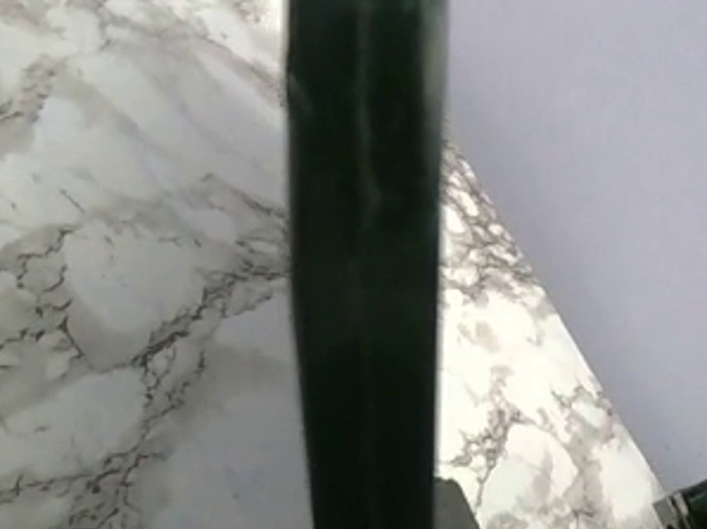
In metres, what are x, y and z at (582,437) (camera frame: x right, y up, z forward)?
(0.148, -0.111, 0.580)

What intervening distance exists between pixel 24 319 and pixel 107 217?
0.067 metres

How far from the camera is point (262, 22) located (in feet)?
1.786

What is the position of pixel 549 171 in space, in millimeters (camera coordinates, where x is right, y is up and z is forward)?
(145, 68, 690)

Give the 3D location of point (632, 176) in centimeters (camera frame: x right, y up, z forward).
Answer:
(20.1, 6.3, 66.4)

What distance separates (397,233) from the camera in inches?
2.11

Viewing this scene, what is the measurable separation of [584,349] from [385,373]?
661 millimetres

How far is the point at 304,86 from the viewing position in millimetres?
53

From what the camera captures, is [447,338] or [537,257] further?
[537,257]

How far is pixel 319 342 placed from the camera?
0.056 m

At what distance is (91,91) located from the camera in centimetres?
38.5

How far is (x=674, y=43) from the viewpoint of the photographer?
64.3 cm

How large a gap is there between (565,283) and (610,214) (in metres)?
0.061

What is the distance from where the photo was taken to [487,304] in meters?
0.575

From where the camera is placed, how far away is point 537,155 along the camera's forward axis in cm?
69.3

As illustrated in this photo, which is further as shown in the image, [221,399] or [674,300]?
[674,300]

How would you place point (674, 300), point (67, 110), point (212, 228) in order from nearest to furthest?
point (67, 110) → point (212, 228) → point (674, 300)

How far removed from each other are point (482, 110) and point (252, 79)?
0.849 ft

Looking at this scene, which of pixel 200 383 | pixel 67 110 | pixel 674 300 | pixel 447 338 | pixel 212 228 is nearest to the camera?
pixel 200 383

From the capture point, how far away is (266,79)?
50.8cm

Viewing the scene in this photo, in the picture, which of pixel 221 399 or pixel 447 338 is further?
pixel 447 338

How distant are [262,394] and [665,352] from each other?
405 mm

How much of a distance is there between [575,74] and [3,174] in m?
0.459
